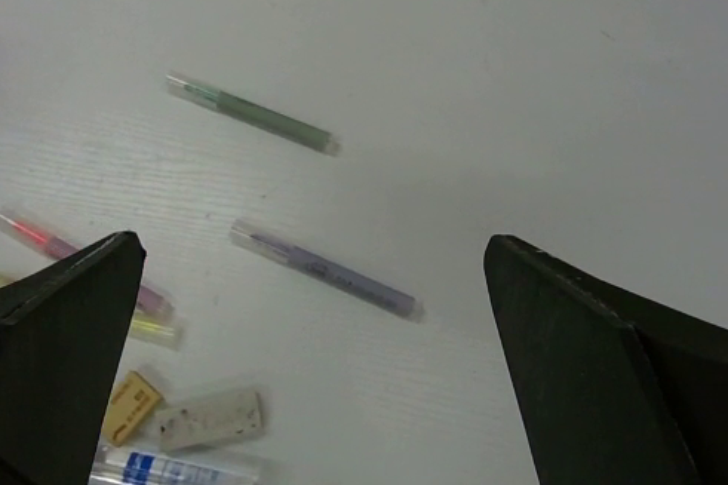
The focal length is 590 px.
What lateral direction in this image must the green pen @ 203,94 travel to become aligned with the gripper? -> right
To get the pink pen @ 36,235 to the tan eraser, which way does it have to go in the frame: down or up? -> down
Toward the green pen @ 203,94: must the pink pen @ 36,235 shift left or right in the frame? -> right
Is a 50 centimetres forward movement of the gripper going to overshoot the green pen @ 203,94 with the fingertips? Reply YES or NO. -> YES
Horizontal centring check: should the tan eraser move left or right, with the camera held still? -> right
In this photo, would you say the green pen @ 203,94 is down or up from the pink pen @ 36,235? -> up
